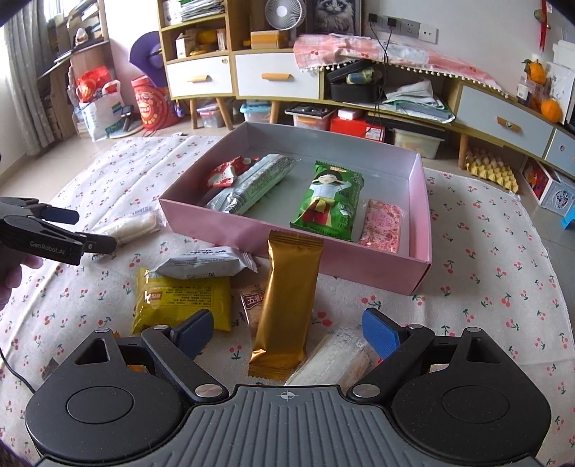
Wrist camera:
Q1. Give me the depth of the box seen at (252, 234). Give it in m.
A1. 0.22 metres

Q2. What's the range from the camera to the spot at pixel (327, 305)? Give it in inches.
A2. 8 inches

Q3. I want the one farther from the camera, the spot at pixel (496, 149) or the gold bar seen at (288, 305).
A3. the spot at pixel (496, 149)

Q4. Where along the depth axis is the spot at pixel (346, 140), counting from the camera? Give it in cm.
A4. 33 centimetres

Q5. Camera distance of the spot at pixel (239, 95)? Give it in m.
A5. 1.02 metres

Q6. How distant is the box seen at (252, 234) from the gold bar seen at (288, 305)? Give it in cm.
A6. 8 centimetres

